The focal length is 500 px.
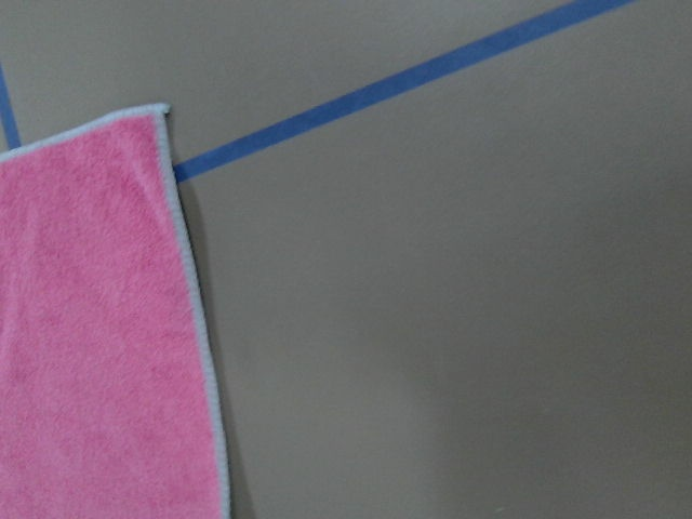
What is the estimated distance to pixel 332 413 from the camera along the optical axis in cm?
25.0

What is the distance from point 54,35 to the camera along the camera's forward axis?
0.301 m

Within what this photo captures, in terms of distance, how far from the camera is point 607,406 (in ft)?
0.706

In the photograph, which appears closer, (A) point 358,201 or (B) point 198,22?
(A) point 358,201

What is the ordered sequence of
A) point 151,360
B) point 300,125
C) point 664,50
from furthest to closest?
1. point 151,360
2. point 300,125
3. point 664,50

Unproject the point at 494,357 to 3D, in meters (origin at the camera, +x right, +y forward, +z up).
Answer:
(0.068, 0.228, -0.046)

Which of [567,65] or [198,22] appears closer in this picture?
[567,65]

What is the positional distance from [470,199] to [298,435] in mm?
145

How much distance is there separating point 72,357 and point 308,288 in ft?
0.508

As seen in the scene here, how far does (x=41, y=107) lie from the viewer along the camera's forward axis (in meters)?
0.303

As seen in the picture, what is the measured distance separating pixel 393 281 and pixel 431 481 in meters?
0.096

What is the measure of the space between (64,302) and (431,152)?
0.755ft

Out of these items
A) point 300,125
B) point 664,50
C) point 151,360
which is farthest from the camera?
point 151,360

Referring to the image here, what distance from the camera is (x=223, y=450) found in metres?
0.266

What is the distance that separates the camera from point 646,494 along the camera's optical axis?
8.29 inches

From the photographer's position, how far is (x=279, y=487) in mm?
258

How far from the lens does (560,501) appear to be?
220mm

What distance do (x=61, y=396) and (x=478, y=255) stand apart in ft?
0.834

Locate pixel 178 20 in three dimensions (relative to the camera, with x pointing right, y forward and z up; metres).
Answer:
(-0.093, 0.276, 0.132)

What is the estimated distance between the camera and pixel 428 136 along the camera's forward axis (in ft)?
0.775

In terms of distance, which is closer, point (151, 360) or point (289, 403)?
point (289, 403)

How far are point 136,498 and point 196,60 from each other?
0.812 feet

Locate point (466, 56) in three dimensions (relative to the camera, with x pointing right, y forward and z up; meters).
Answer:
(0.056, 0.231, 0.093)
